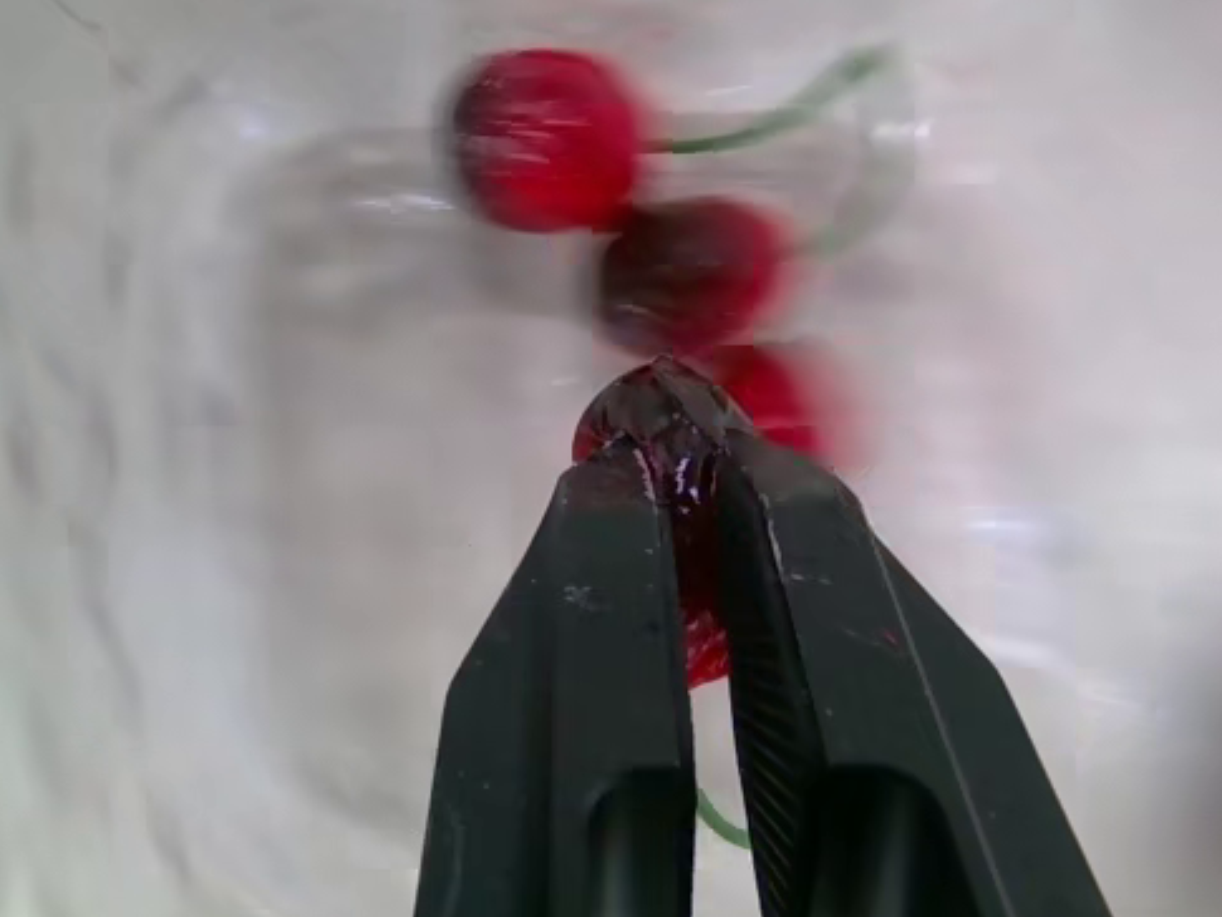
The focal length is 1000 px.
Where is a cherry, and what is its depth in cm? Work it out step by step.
Pixel: (545, 119)
Endpoints: (452, 139), (643, 139)
Apparent span = 643 - 452 = 191 px
True span: about 2.8 cm
Distance = focal length * true span / apparent span = 1000 * 2.8 / 191 = 14.7 cm
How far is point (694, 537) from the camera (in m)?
0.088
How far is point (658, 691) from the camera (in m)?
0.060
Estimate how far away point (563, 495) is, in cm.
8.1
